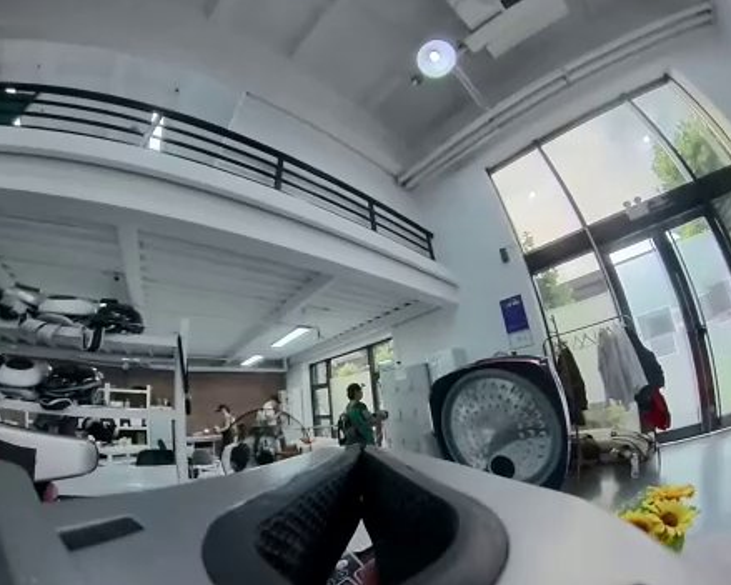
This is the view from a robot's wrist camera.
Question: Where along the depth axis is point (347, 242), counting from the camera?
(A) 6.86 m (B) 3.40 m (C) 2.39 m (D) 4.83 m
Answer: (C) 2.39 m

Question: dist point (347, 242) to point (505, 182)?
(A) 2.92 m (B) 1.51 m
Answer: (A) 2.92 m

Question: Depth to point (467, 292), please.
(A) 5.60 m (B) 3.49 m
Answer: (B) 3.49 m

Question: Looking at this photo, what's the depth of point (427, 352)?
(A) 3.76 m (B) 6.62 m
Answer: (A) 3.76 m

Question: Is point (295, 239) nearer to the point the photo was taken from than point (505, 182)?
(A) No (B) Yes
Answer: (B) Yes

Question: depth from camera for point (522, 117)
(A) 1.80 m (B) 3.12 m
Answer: (B) 3.12 m

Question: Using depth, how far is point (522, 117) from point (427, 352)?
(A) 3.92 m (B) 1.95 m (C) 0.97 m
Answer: (A) 3.92 m

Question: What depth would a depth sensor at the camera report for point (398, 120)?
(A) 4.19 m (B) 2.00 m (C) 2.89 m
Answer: (A) 4.19 m

